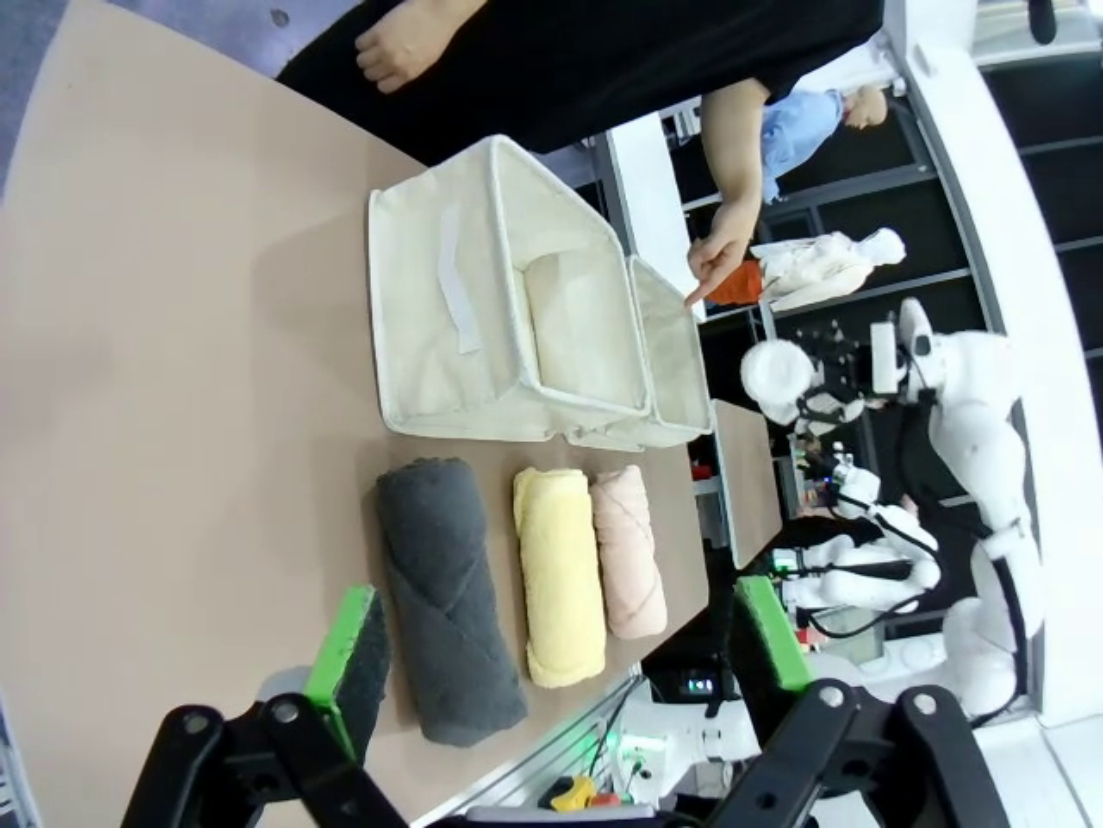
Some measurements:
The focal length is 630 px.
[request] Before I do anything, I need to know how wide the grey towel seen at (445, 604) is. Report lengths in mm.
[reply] 74 millimeters
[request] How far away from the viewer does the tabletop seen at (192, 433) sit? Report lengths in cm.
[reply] 32.7 centimeters
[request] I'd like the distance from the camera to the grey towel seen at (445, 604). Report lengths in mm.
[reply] 415 millimeters
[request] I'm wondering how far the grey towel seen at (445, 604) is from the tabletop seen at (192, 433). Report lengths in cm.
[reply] 20.2 centimeters
